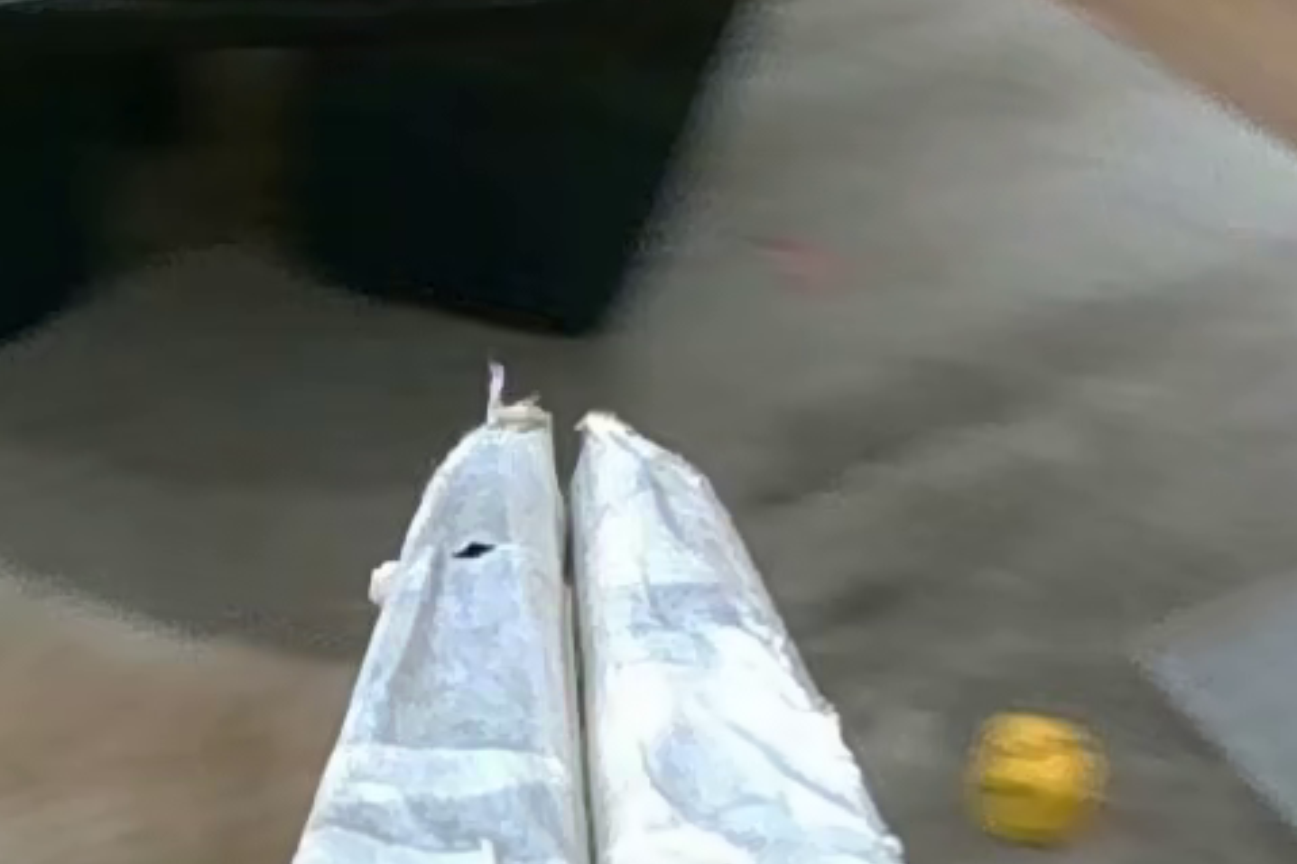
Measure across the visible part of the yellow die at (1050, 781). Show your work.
Physical size ≈ 6.7 cm
Opposite edges: (970, 769), (1101, 790)
Apparent size = √((1101 − 970)² + (790 − 769)²) = 133 px
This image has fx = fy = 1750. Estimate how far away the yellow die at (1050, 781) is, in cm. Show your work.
Depth = focal length × physical size / apparent size = 1750 × 6.7 / 133 = 88.2 cm
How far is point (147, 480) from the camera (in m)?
1.057
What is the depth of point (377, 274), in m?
1.176
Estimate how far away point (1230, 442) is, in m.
1.170
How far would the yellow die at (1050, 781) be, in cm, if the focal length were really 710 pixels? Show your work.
Depth = focal length × physical size / apparent size = 710 × 6.7 / 133 = 35.8 cm
